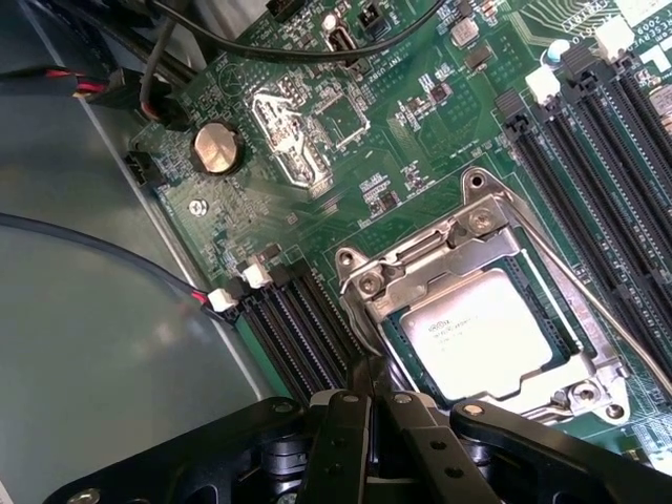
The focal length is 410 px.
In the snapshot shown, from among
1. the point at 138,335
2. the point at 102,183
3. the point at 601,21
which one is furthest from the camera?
the point at 102,183

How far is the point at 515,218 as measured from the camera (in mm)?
140

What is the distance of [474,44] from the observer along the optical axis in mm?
136

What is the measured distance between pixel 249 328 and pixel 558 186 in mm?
131

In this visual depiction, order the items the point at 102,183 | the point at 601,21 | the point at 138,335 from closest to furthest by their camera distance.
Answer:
the point at 601,21 < the point at 138,335 < the point at 102,183

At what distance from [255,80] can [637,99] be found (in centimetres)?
13.0

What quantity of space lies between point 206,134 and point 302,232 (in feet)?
0.18

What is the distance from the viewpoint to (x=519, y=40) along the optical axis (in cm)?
13.2

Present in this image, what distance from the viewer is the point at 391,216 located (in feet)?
0.51

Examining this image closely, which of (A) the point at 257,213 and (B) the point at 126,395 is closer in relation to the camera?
(B) the point at 126,395

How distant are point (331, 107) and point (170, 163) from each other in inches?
3.03

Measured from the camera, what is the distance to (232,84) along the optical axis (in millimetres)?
165

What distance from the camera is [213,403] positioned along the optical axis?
160mm

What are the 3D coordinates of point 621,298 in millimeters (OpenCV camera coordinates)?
(93, 14, 134)

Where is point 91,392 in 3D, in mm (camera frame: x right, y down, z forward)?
(-73, 41, 123)

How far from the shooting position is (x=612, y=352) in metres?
0.14

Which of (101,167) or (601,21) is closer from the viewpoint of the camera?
(601,21)

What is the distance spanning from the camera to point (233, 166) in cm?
16.9

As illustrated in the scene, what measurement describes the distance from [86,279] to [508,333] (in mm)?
147

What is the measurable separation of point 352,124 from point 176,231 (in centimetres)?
9.2

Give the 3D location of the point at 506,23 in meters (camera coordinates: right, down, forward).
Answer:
(0.055, -0.075, 0.132)

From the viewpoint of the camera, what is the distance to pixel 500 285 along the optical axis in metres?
0.14

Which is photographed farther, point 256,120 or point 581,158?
point 256,120
